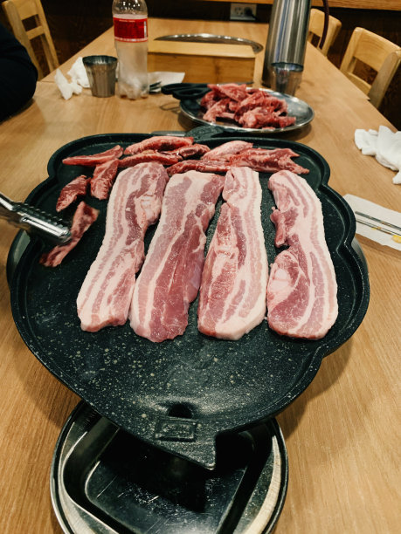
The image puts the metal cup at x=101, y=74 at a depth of 1006 mm.
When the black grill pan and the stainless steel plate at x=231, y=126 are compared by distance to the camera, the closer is the black grill pan.
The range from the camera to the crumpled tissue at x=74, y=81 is 1075 mm.
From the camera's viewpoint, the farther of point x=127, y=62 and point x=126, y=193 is point x=127, y=62.
